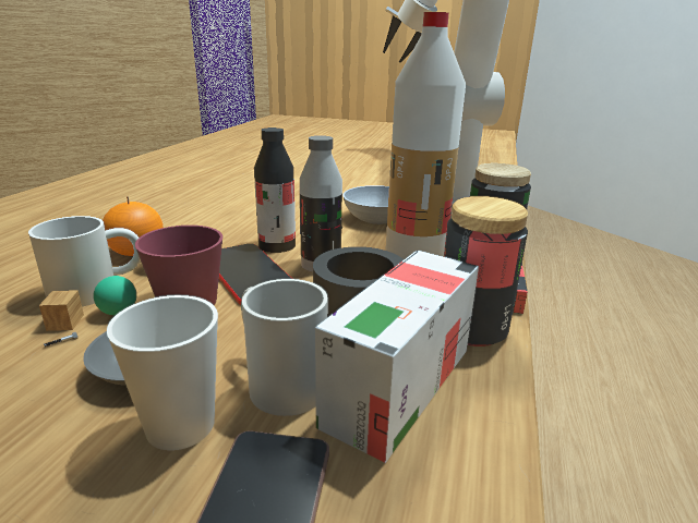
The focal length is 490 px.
### Estimate how far from the lens the box at pixel (392, 351) is. Use cm.
About 31.9 centimetres.

### Okay, the bowl at pixel (369, 198) versus the cup at pixel (182, 268): which one's closer to the camera?
Closer: the cup

### the depth at the jar at pixel (496, 258)? Use cm.
Maybe 44.5 centimetres.

### How far does the camera sit from point (431, 205)? Use cm.
Depth: 63.7 centimetres.

### Range to point (251, 484)? Use cm.
It's 32.5 centimetres away.

### How far away does point (458, 298) sit from the point where this was shot? Use cm.
Maybe 41.2 centimetres.

